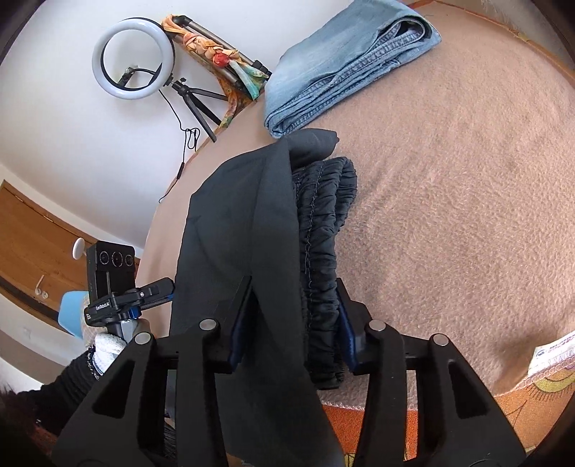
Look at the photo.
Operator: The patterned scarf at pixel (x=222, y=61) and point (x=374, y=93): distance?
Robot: About 0.344 metres.
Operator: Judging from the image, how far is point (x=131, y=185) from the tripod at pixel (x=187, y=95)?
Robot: About 0.725 metres.
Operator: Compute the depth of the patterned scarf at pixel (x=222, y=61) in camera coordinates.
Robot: About 0.351 metres.
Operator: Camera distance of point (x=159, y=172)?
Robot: About 0.835 metres.
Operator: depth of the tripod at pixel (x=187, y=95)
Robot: About 0.466 metres.
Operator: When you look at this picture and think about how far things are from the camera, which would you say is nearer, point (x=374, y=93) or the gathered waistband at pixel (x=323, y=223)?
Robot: The gathered waistband at pixel (x=323, y=223).
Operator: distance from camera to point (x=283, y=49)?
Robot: About 0.403 metres.
